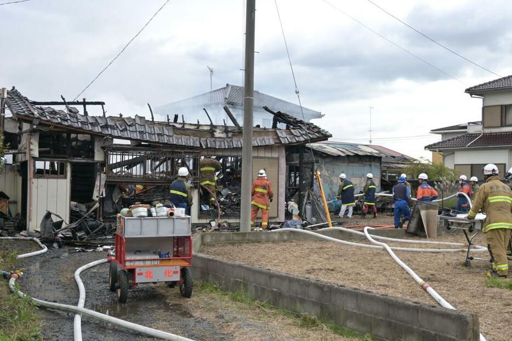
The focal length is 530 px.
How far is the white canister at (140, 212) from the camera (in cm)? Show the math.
Opposite edges: (131, 212), (147, 211)
Actual span: about 23.6 cm
Apparent span = sqrt((147 - 131)^2 + (212 - 211)^2) = 16 px
Distance from the camera = focal length * actual span / apparent span = 530 * 23.6 / 16 = 781.8 cm
